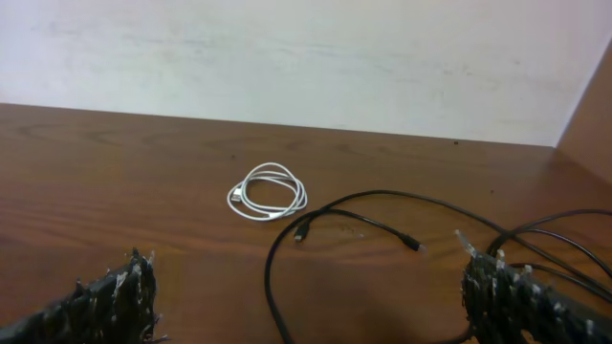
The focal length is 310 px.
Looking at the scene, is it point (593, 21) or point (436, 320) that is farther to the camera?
point (593, 21)

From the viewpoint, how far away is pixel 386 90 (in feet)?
1.923

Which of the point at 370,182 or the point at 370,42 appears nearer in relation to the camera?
the point at 370,182

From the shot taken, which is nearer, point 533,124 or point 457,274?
point 457,274

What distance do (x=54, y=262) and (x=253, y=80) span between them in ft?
1.319

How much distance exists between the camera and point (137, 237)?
0.328 m

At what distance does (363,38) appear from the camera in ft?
1.770

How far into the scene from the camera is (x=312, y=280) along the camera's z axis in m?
0.301

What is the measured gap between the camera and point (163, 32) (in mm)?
524

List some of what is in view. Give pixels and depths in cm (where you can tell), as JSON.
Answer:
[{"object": "white cable", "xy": [268, 191]}, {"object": "pale wall", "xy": [306, 57], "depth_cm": 55.1}]

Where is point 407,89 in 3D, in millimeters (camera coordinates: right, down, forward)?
(198, -154, 586)

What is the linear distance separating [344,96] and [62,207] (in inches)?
18.31

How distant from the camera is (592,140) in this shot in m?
0.576

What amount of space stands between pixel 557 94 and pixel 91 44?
2.855 ft

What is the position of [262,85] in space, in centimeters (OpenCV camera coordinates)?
(-7.5, -15.8, 57.4)

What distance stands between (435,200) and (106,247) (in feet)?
1.337

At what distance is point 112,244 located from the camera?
12.50 inches

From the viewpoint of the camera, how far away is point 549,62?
1.871 ft
